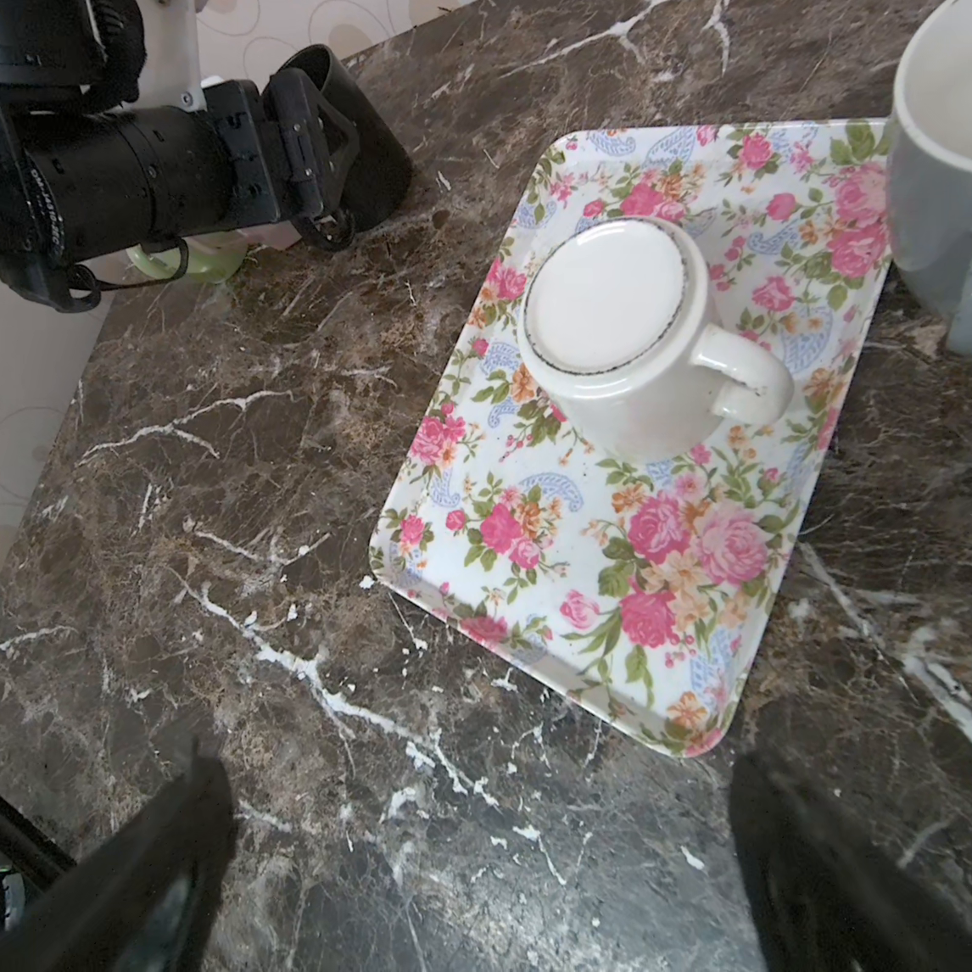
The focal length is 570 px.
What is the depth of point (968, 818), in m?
0.195
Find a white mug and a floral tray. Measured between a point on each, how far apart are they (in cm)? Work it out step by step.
White mug: pixel (618, 343), depth ≈ 22.5 cm
Floral tray: pixel (597, 589), depth ≈ 28.1 cm
Offset across the image ≈ 10.3 cm
Depth offset = 28.1 − 22.5 = 5.6 cm
Distance = √(offset across the image² + depth offset²) = √(10.3² + 5.6²) = 11.7 cm
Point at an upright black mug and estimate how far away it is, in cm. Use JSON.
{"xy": [378, 162], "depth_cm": 43.9}
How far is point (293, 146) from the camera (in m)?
0.317
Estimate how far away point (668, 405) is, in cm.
23.8
